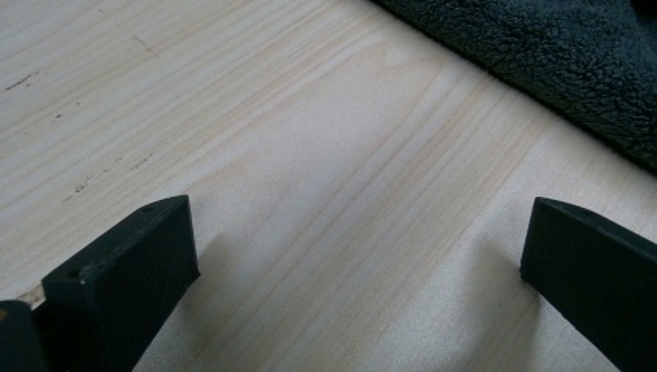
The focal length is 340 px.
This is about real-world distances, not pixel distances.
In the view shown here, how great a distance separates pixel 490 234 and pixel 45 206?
0.14 metres

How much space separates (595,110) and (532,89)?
0.071 feet

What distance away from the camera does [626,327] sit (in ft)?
0.20

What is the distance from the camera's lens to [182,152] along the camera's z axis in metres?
0.12

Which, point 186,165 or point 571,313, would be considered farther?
point 186,165

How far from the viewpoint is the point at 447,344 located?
0.09 meters

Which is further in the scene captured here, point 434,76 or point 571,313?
point 434,76

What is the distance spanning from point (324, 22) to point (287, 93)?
42 mm

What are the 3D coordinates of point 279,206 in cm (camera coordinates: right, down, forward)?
(-1.6, 0.7, 10.7)

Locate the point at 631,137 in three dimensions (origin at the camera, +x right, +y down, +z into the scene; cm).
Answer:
(10.1, -1.6, 11.2)

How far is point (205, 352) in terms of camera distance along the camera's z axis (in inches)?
3.49

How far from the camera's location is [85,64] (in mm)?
134

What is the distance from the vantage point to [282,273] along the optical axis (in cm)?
9.8

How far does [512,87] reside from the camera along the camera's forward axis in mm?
129

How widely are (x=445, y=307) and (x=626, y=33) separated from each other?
11.6 centimetres

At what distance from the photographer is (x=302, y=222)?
10.5cm

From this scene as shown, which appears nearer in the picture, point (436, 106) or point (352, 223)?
point (352, 223)
